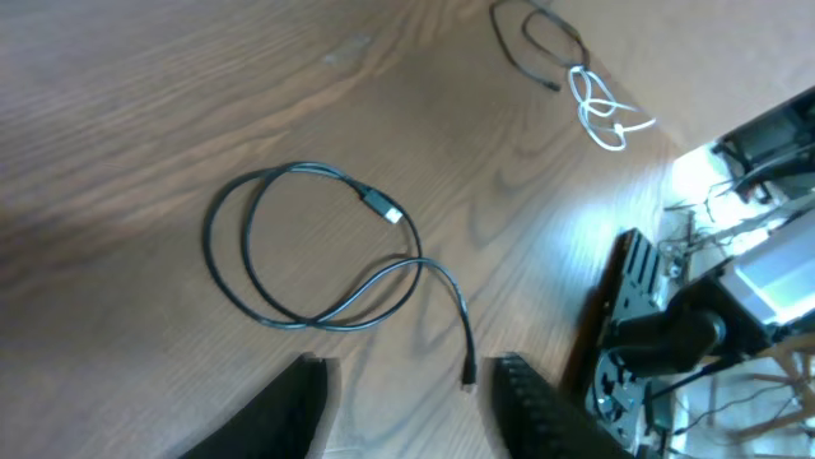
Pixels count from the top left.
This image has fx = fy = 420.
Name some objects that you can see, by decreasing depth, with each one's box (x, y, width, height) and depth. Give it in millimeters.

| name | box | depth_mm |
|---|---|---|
| white cable | [569, 65, 87, 87] | 706 |
| black USB cable | [202, 162, 274, 226] | 402 |

